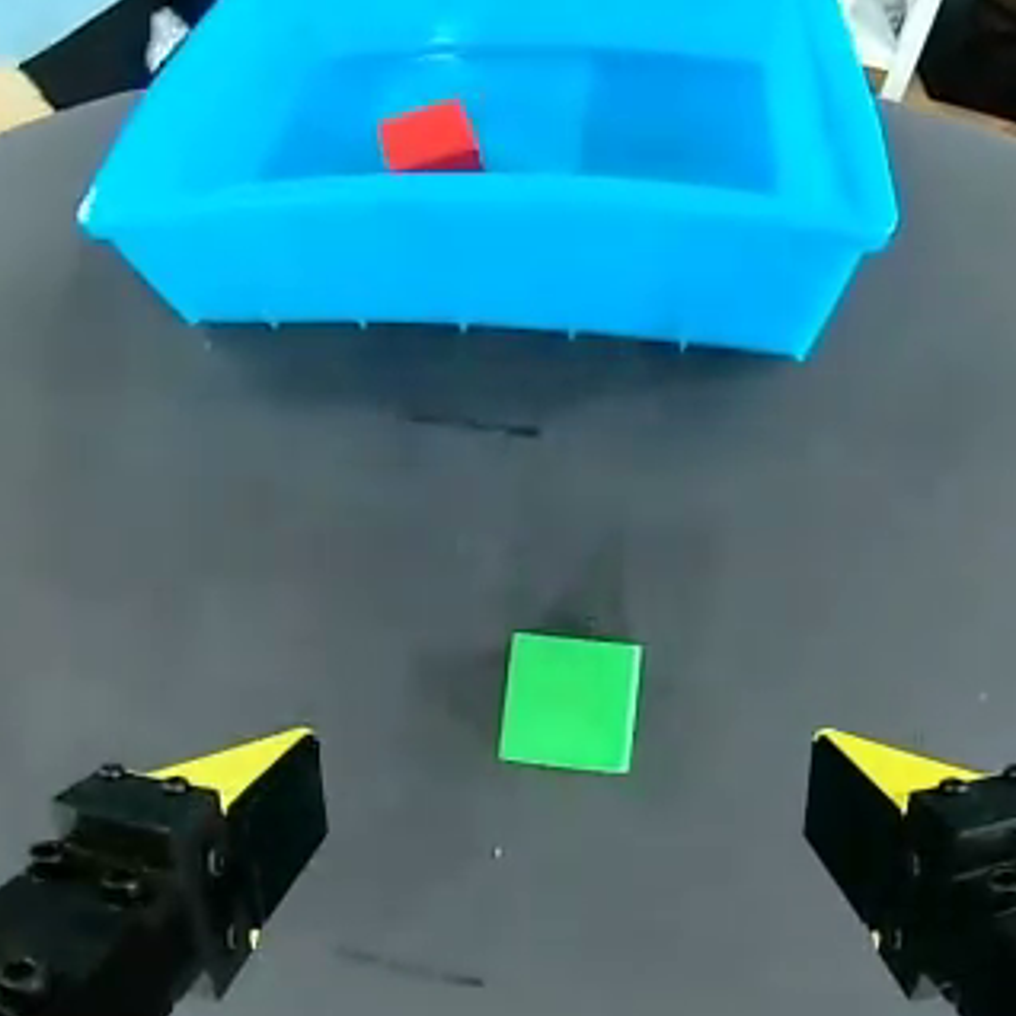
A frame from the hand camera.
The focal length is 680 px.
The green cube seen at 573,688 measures 2.9cm across.
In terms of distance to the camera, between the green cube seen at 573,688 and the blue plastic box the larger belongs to the blue plastic box.
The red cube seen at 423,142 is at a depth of 18.9cm.
